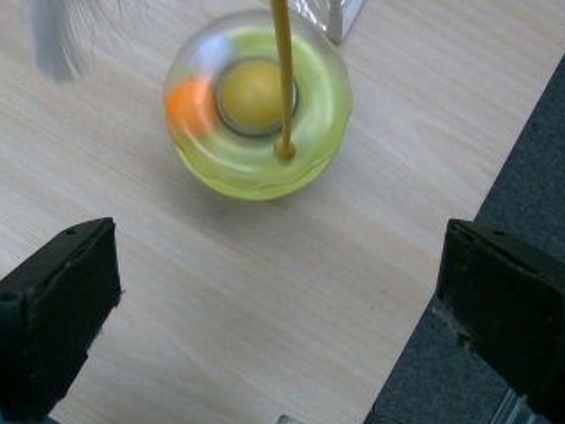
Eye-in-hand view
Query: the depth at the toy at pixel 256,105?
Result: 165 mm.
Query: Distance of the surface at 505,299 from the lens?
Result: 79 mm.
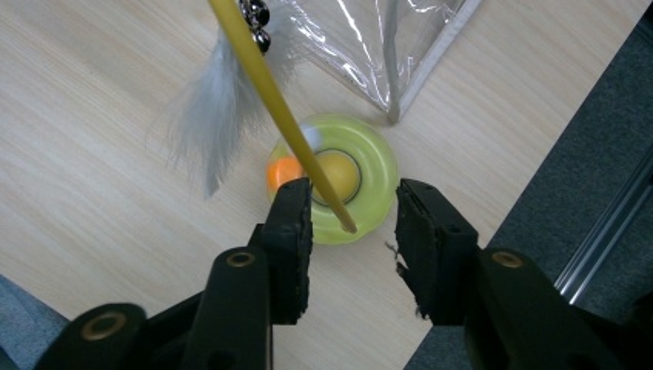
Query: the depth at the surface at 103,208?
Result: 252 mm.
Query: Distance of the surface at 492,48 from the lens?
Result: 284 mm.
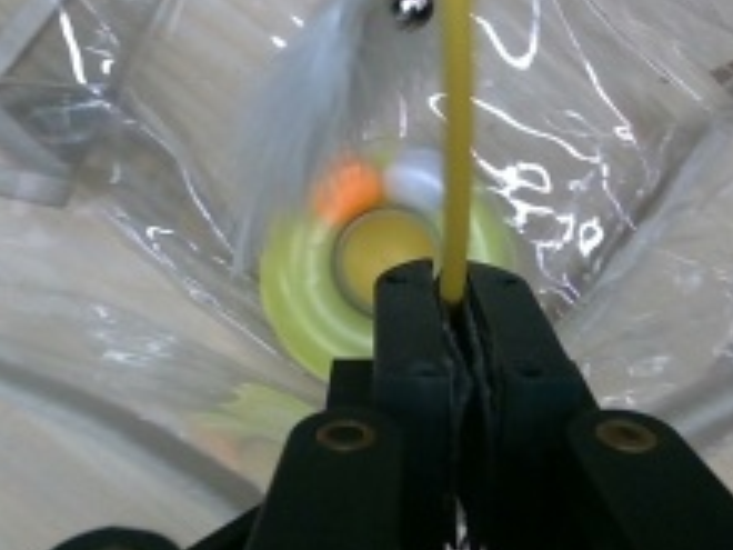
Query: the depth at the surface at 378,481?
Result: 66 mm.
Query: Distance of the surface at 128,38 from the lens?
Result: 283 mm.
